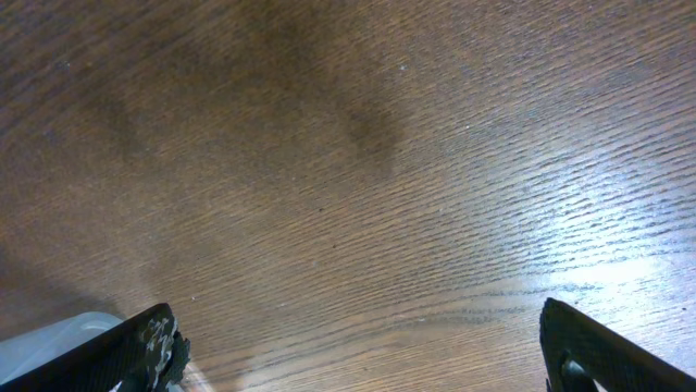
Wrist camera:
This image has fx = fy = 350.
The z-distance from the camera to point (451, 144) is 0.14 m.
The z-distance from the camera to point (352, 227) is 0.16 m.
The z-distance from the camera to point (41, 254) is 0.18 m.
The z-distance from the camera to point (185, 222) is 0.16 m.
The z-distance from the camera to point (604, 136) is 0.13 m.
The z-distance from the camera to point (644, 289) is 0.15 m.
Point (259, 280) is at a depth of 0.17 m.
